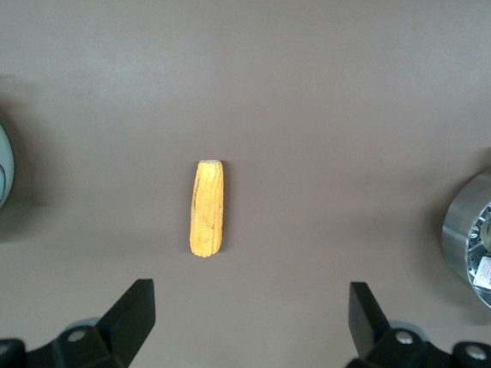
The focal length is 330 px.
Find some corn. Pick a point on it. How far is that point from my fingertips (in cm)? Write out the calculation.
Where the fingertips would meet: at (254, 289), depth: about 16.4 cm
Corn: at (207, 208), depth: about 51.3 cm
Ahead = object depth - fingertip depth = 51.3 - 16.4 = 34.9 cm
Right of the fingertips: about -9.6 cm
Down from the fingertips: about 0.1 cm
Total distance = sqrt(ahead^2 + right^2 + down^2) = sqrt(34.9^2 + (-9.6)^2 + 0.1^2) = 36.2 cm
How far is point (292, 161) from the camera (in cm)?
54.1
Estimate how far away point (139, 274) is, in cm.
57.9
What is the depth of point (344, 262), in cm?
57.1
